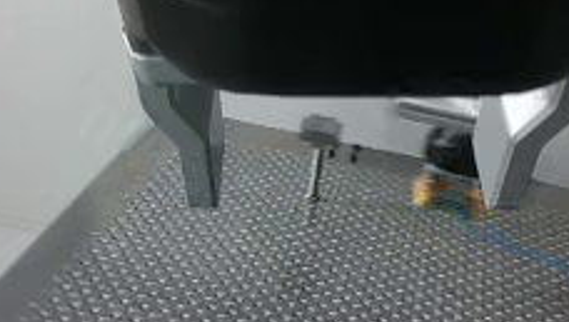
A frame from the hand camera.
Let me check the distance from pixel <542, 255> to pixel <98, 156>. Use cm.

112.5

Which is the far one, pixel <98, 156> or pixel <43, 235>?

pixel <98, 156>

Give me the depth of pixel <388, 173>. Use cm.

98.2

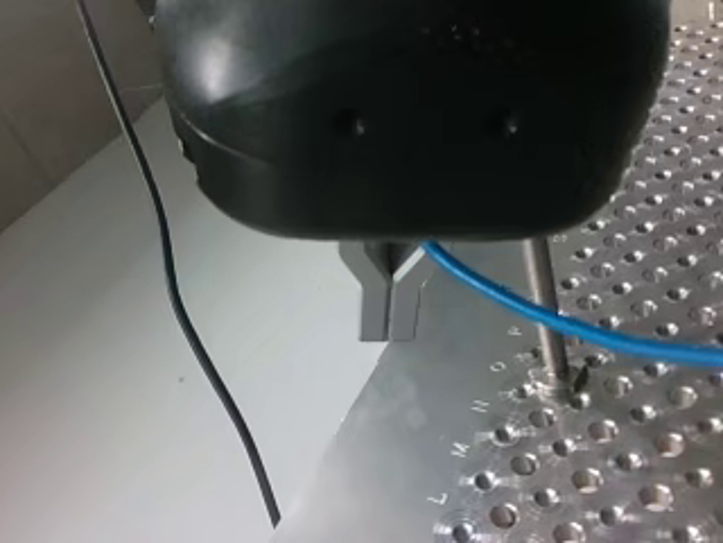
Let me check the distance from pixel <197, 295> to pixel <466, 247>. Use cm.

140.3

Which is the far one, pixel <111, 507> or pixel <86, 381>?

pixel <86, 381>

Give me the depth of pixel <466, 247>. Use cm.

32.9

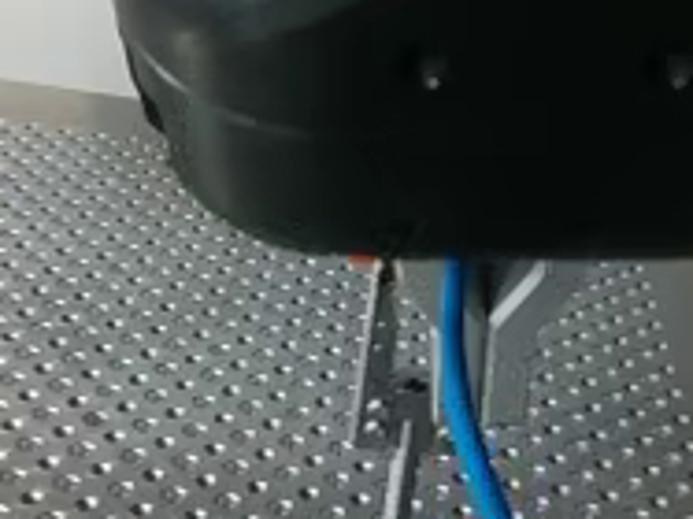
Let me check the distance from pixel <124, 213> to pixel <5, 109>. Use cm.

15.2

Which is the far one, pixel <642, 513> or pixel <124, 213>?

pixel <124, 213>

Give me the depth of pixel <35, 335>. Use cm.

50.4

